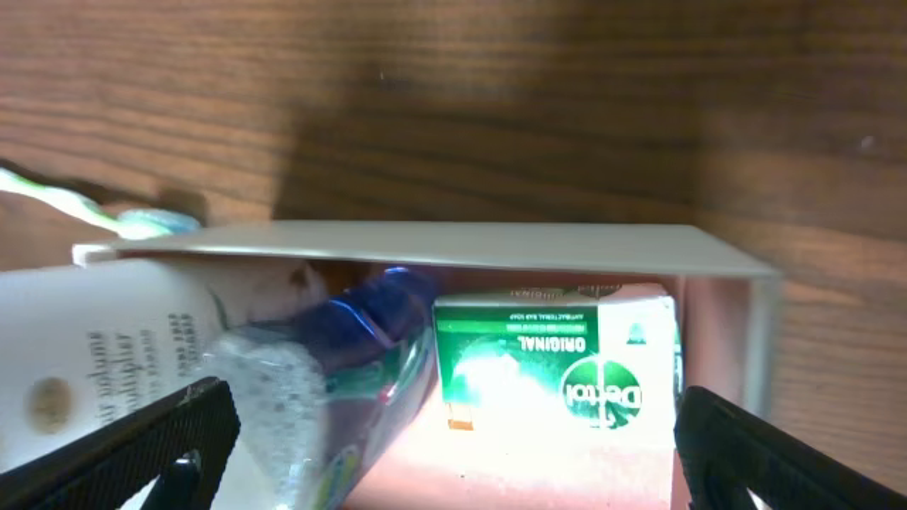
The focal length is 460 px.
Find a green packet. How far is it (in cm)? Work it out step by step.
Pixel: (559, 356)
Endpoints: (438, 364), (679, 364)
Size in the image = 679 - 438 = 241 px
Actual size ≈ 8.4 cm
Depth = focal length · actual size / size in the image = 460 · 8.4 / 241 = 16.0 cm
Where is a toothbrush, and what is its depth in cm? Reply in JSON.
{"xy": [143, 224], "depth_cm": 23.2}
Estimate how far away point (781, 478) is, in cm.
6.5
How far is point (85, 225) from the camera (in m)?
0.271
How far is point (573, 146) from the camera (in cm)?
18.0
